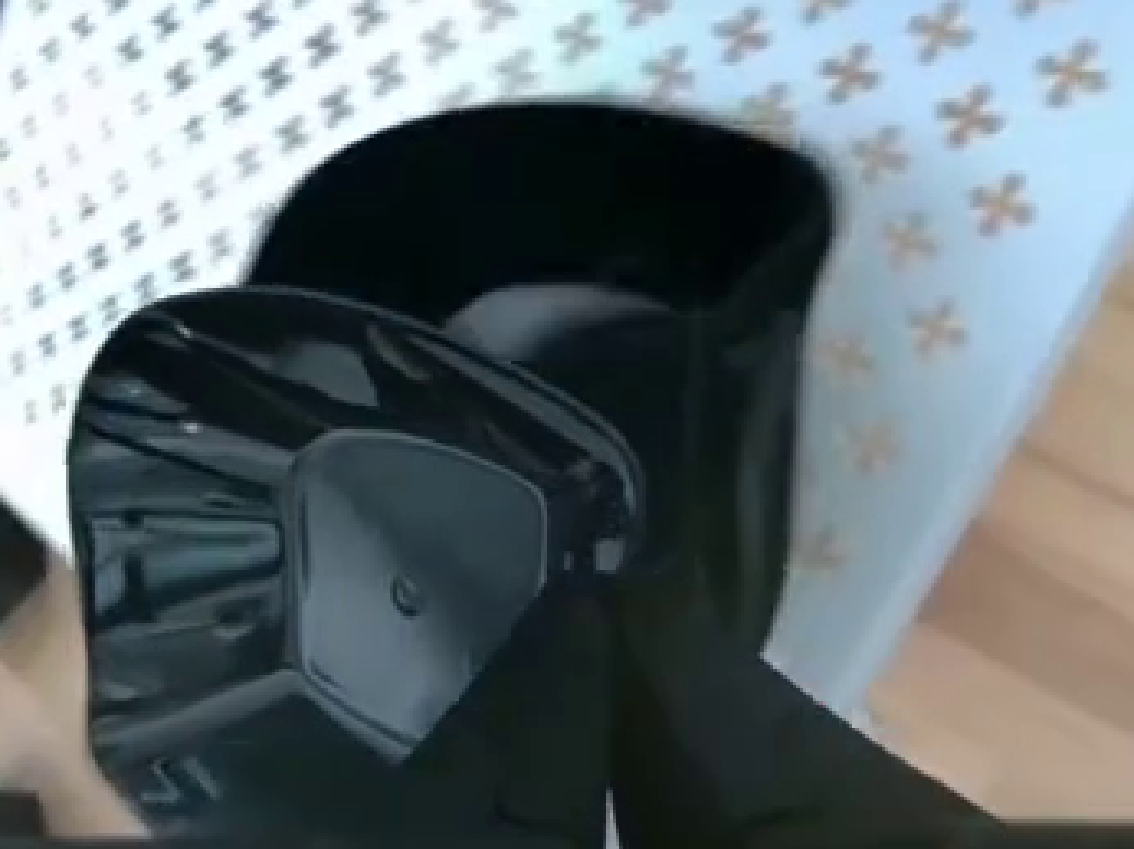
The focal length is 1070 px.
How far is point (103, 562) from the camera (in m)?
0.130
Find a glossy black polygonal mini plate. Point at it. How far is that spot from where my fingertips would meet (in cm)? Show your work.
Where the fingertips would meet: pixel (604, 615), depth ≈ 10.9 cm
Glossy black polygonal mini plate: pixel (352, 575), depth ≈ 11.9 cm
Ahead = object depth - fingertip depth = 11.9 - 10.9 = 1.0 cm
Right of the fingertips ≈ -2.7 cm
Down from the fingertips ≈ -0.3 cm
Total distance = √(ahead² + right² + down²) = √(1.0² + (-2.7)² + (-0.3)²) = 2.9 cm
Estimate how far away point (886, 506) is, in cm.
13.2
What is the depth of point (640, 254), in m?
0.124
